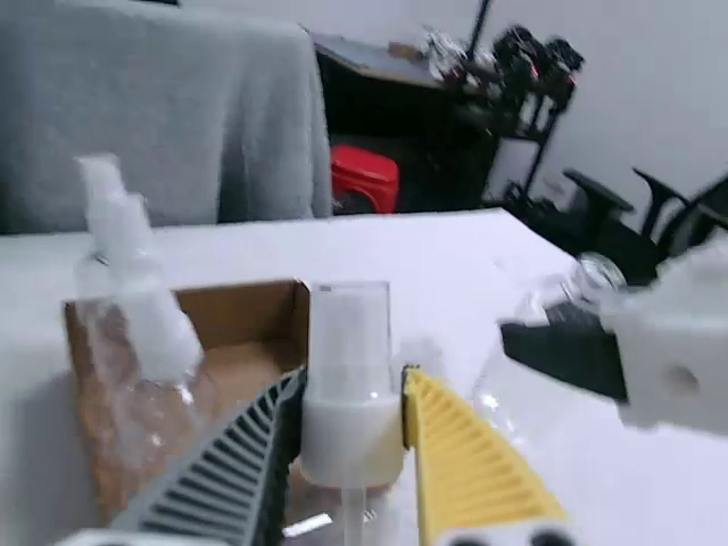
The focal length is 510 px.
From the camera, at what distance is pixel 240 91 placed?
0.48m

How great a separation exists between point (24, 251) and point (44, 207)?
0.04m

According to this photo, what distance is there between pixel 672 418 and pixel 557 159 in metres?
2.22

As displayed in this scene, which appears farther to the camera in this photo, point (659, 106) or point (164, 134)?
point (659, 106)

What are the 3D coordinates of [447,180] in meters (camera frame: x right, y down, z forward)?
(0.283, -0.323, 1.785)

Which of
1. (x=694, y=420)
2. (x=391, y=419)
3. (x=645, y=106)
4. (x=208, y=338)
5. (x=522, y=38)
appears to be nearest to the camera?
(x=391, y=419)

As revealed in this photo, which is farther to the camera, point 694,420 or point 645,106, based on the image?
point 645,106

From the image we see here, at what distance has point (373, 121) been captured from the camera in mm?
1807

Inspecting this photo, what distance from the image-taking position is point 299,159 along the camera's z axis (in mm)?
553

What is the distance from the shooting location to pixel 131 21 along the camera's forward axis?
1.318ft

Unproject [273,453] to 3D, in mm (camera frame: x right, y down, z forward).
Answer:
(-17, 33, 95)

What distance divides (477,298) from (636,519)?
0.24m

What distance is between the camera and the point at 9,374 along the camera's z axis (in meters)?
0.32

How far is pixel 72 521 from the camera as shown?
25.2 cm

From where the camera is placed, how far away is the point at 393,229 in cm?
61.9

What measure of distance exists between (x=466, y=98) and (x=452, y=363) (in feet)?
4.61

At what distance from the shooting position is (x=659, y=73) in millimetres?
1804

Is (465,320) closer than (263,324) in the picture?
No

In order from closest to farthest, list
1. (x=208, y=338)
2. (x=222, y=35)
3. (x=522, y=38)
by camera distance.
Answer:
1. (x=208, y=338)
2. (x=222, y=35)
3. (x=522, y=38)

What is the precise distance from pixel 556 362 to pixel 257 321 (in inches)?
10.04

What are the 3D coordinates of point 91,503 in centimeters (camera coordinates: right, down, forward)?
(-14.0, 11.7, 26.2)

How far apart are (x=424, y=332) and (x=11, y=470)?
12.15 inches

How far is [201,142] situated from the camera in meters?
0.48
